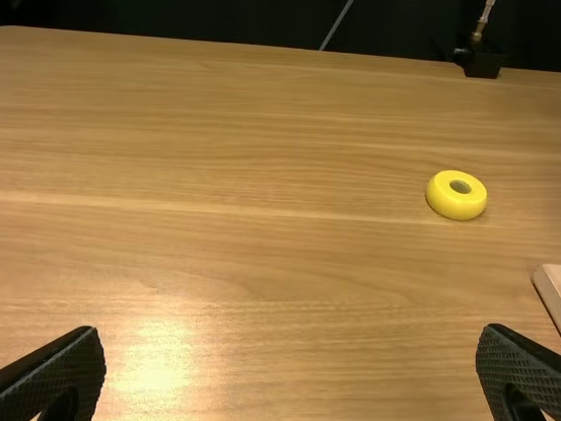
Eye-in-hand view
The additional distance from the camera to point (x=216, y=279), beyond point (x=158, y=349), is 0.04 m.
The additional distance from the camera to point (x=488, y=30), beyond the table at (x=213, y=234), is 0.35 m.
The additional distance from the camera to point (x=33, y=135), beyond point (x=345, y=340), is 0.13 m.
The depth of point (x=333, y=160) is 0.37 m.
